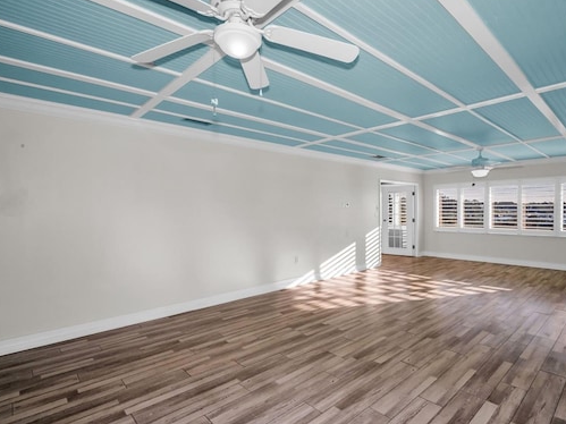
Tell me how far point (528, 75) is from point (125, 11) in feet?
10.1

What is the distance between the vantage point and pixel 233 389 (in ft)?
8.53

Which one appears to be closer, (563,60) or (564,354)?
(563,60)

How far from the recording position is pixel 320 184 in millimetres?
6363

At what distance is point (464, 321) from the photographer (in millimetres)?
3812

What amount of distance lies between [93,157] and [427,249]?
8.45 meters

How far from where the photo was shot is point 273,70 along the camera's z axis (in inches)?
103

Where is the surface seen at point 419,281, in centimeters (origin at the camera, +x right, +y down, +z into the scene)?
(272, 139, 597)

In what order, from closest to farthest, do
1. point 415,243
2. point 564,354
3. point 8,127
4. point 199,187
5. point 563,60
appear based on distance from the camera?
point 563,60 → point 564,354 → point 8,127 → point 199,187 → point 415,243

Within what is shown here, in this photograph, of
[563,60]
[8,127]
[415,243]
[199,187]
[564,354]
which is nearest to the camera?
[563,60]

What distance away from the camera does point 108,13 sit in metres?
2.00

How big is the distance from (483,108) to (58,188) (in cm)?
487

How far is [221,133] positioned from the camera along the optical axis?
4827mm

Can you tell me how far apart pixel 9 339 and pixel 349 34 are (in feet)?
14.4

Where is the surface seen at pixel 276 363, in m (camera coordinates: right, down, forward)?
(-0.05, 1.45, 2.99)

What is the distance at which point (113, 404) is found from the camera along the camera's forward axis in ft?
8.21

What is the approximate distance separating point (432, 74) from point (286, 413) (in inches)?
115

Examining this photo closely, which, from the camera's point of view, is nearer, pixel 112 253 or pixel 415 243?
pixel 112 253

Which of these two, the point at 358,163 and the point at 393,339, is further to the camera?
the point at 358,163

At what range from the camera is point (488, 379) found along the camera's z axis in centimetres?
253

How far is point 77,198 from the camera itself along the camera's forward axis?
386cm

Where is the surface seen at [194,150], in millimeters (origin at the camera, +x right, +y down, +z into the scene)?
(-1273, -906, 4714)

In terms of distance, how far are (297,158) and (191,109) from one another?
8.56 ft
